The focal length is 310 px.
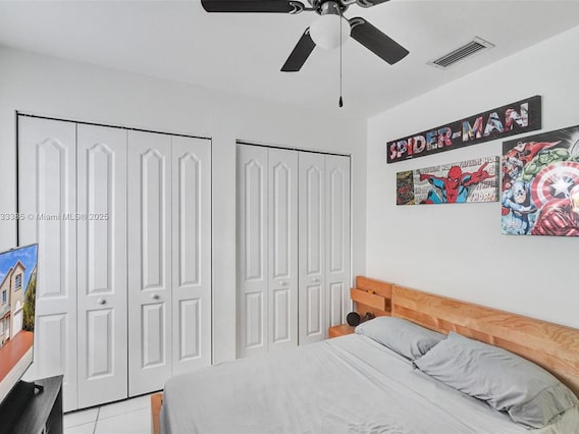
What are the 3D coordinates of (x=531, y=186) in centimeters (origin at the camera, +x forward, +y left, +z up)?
(193, -156, 19)

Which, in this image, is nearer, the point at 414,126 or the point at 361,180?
the point at 414,126

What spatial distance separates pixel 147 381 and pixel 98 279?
3.08 ft

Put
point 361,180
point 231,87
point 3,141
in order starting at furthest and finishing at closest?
point 361,180 → point 231,87 → point 3,141

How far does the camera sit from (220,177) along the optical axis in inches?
112

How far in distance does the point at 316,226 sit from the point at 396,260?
2.89 feet

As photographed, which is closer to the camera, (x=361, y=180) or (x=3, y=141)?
(x=3, y=141)

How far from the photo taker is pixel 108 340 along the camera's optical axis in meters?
2.51

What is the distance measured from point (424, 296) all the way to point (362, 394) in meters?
1.15

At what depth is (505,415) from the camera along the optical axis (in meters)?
1.53

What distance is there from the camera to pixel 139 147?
2596 millimetres

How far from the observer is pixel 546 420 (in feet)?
4.68

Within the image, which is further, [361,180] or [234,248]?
[361,180]

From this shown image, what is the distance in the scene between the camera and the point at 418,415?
154cm

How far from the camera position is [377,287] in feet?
10.3

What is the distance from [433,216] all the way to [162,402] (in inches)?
95.5

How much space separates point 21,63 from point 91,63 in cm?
41

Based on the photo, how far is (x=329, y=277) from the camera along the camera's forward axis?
3391 millimetres

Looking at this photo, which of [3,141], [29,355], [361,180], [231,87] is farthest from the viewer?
[361,180]

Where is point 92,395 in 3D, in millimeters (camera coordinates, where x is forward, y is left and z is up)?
(2453, 1503, -1368)

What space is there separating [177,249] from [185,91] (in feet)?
4.46

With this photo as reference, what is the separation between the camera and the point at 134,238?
2.59 m

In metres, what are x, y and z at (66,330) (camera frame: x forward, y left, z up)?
(2.39, 1.65, -0.84)
